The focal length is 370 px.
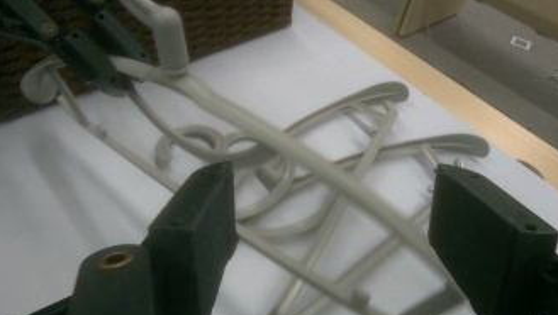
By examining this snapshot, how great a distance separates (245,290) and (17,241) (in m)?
0.176

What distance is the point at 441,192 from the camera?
9.2cm

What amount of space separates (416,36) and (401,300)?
71.69 inches

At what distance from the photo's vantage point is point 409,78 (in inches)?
20.02

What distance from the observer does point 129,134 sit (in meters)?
0.368

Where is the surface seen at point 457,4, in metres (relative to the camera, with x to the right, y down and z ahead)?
(0.961, -0.827, 1.937)

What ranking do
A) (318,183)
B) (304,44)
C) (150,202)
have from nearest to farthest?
1. (150,202)
2. (318,183)
3. (304,44)

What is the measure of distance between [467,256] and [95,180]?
1.054 ft

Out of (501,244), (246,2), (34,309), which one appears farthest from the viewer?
(246,2)

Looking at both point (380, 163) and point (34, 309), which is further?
point (380, 163)

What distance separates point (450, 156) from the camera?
15.26 inches

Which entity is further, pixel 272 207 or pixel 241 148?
pixel 241 148

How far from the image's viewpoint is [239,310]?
0.267 metres

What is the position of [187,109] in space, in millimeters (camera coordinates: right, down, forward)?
(-97, -51, 400)

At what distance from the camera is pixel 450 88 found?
50.4 cm

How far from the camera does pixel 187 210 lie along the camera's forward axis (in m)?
0.074

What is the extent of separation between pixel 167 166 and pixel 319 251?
160 millimetres

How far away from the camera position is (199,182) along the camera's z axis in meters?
0.088

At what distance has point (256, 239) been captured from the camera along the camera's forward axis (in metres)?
0.295

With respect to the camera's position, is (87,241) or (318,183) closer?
(87,241)

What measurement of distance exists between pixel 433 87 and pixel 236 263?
1.219 feet

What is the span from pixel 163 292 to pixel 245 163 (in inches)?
10.99

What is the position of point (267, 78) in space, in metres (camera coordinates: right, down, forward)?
(-0.013, -0.095, 0.447)
